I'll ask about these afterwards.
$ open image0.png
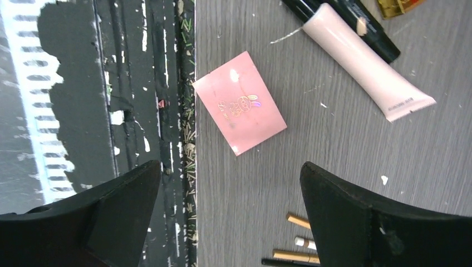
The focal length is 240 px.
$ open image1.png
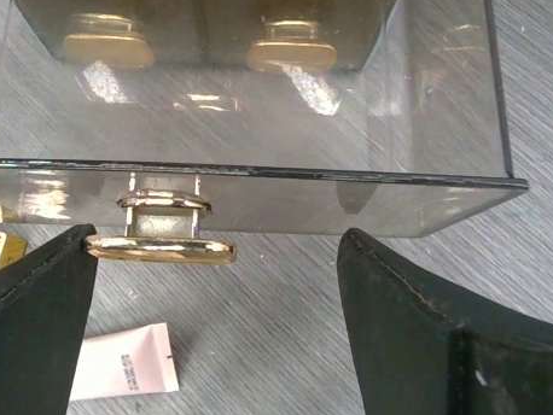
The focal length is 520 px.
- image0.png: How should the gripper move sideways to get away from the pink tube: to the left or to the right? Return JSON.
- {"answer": "left"}
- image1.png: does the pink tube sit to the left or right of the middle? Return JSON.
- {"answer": "left"}
